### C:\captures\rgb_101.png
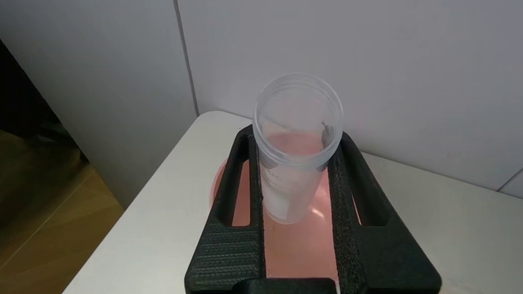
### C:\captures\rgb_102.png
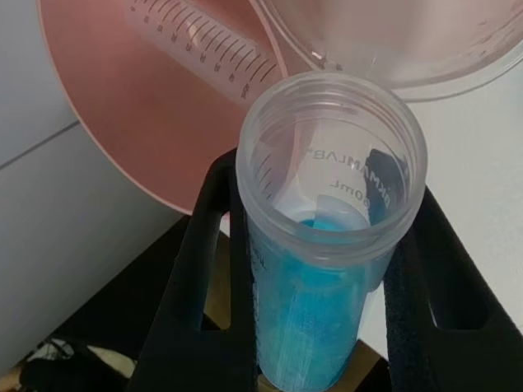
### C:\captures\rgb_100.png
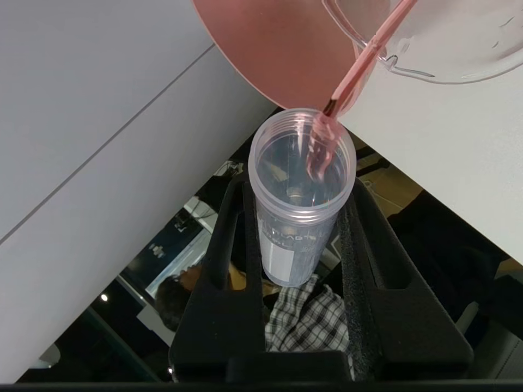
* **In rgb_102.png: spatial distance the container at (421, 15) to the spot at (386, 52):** 25 mm
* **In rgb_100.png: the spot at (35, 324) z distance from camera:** 556 mm
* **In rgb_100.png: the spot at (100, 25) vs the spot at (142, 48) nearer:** the spot at (100, 25)
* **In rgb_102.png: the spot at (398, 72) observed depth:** 253 mm
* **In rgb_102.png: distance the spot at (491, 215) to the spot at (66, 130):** 341 mm
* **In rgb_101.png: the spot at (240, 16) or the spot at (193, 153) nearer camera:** the spot at (240, 16)
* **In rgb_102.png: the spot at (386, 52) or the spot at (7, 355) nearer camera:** the spot at (386, 52)
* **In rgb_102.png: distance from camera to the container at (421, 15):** 231 mm
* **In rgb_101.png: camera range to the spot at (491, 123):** 290 mm
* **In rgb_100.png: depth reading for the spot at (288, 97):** 283 mm
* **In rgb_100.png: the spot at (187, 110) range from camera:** 494 mm
